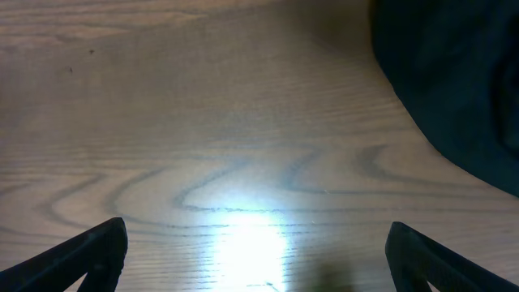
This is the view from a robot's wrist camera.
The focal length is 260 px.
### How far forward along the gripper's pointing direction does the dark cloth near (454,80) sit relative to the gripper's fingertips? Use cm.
Roughly 19.9 cm ahead of the tips.

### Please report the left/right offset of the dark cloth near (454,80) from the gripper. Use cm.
Approximately 20.0 cm right.

